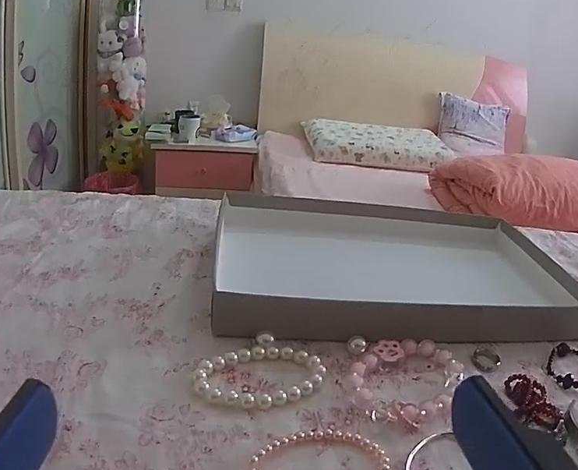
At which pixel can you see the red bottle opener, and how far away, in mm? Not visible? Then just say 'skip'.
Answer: skip
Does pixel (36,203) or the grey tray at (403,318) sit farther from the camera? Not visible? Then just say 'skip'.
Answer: pixel (36,203)
